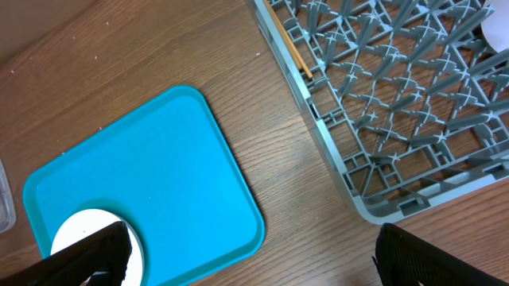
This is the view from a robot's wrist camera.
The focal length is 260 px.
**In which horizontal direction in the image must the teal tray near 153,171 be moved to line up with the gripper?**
right

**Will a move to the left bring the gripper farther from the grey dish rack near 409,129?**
yes

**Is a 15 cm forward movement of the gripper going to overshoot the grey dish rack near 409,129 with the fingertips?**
no

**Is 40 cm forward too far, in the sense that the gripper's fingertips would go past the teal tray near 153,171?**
yes

